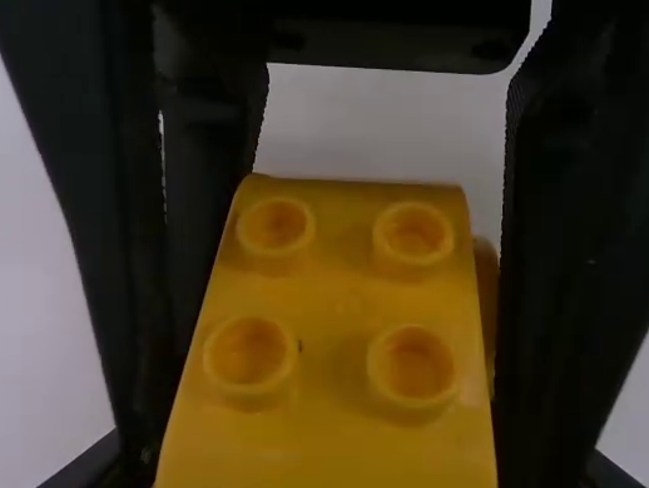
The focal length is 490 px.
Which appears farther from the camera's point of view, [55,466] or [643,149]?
[55,466]

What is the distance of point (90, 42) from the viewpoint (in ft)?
0.16

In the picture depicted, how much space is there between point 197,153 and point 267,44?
0.03m

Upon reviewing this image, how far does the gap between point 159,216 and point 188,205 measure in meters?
0.02

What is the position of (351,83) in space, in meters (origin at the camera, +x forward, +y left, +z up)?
(0.183, -0.010, 0.060)

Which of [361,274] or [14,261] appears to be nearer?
[361,274]

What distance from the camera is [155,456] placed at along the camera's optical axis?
0.07m

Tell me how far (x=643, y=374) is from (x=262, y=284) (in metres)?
0.10

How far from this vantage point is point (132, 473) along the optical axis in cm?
6.3

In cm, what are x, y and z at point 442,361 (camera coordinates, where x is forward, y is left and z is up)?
(5.2, -1.3, -1.3)

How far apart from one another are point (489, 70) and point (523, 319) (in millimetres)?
60

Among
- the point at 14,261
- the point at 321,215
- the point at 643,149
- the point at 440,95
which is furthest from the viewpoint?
the point at 440,95

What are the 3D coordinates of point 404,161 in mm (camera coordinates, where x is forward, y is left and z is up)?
(156, -25, 26)

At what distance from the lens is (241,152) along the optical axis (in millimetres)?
93

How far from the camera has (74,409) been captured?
0.11 m

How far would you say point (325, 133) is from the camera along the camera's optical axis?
16.6 cm

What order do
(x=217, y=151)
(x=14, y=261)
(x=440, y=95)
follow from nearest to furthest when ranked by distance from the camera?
(x=217, y=151), (x=14, y=261), (x=440, y=95)

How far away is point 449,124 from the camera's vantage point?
0.17 metres

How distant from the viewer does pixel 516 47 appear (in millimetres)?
93

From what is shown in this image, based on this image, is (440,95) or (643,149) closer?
(643,149)

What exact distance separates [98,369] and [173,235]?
0.185 feet

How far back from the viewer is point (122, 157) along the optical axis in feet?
0.18

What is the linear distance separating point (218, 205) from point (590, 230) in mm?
58
